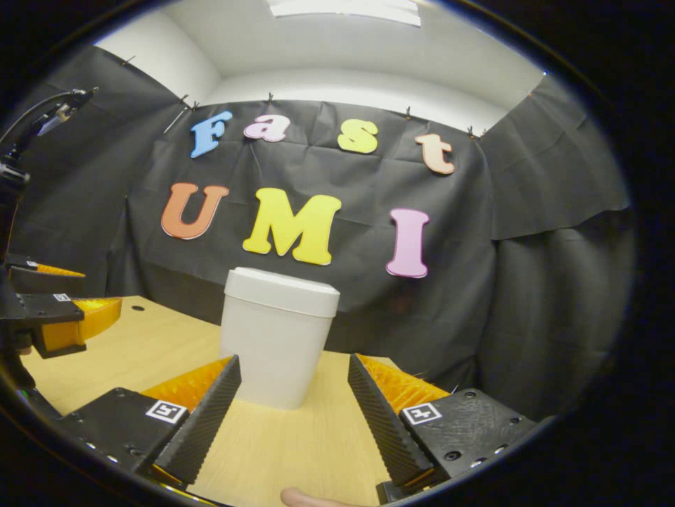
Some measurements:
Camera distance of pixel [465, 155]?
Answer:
35.5 in
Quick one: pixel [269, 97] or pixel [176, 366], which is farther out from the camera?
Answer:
pixel [269, 97]
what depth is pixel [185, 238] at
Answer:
30.9 in
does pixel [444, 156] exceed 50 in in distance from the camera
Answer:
no
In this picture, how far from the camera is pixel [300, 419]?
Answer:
12.6 in
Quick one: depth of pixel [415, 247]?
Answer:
32.3 in
